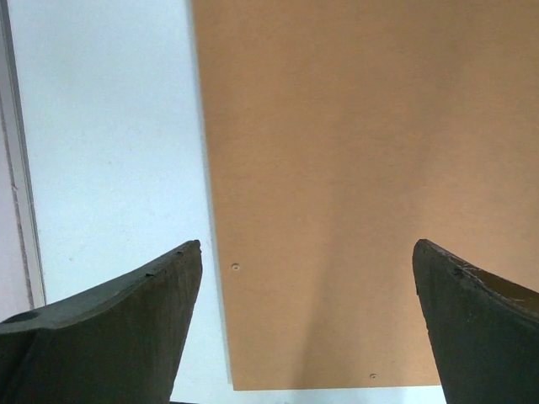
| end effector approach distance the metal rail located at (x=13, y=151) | 10 cm |
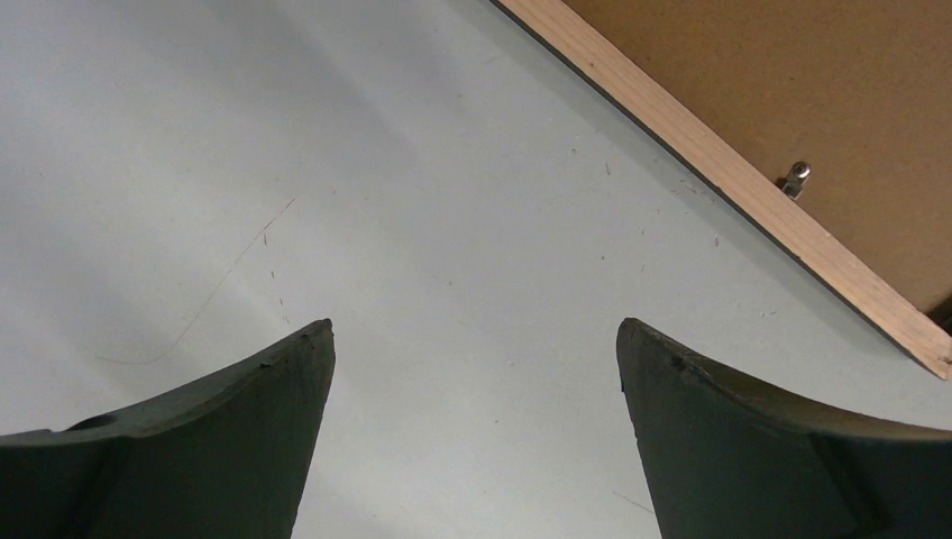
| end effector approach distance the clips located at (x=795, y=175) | 8 cm |
